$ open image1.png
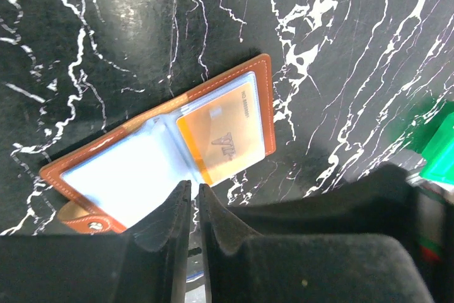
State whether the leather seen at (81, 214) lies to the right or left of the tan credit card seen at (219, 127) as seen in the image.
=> Left.
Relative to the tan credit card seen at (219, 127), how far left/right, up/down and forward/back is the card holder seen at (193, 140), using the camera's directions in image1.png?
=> 0.7 in left; 0.3 in down; 0.0 in back.
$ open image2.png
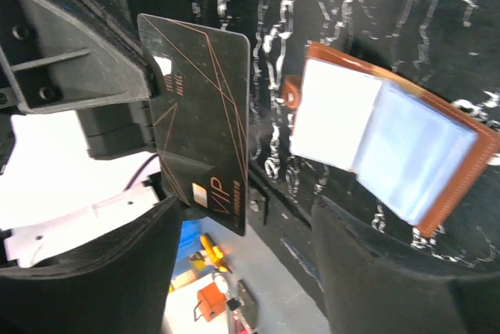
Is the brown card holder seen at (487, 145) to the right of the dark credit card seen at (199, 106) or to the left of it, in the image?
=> Right.
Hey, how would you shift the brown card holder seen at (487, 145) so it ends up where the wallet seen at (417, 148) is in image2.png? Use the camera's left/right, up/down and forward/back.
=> 0.9 in left; 0.0 in down; 1.5 in forward.
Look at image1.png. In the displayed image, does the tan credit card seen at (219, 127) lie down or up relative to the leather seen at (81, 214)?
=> Up.
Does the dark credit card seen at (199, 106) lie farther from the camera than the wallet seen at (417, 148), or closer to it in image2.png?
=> Closer.
